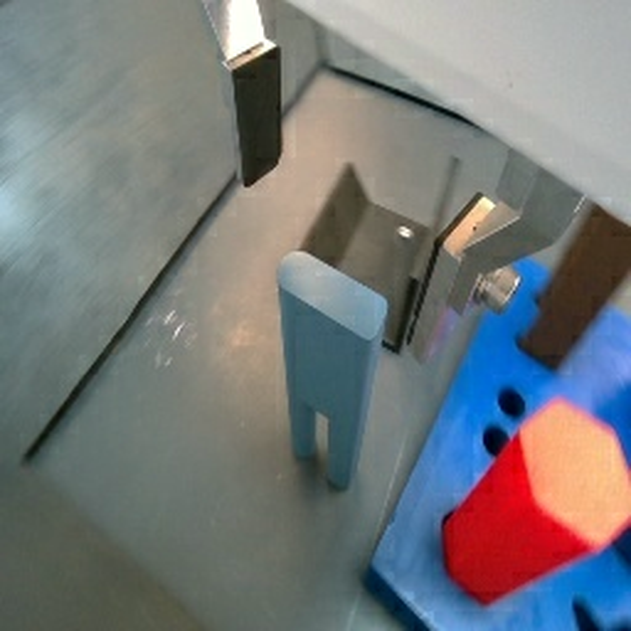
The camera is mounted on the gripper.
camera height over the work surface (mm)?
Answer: About 286 mm
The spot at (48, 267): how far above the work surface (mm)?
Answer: About 56 mm
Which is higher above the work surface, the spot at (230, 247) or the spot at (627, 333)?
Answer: The spot at (627, 333)
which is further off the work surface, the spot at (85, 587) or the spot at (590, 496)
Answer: The spot at (590, 496)
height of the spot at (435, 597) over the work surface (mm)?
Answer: About 50 mm
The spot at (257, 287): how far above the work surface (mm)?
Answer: About 0 mm
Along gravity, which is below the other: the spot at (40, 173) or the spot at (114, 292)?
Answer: The spot at (114, 292)
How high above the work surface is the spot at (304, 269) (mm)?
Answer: About 150 mm
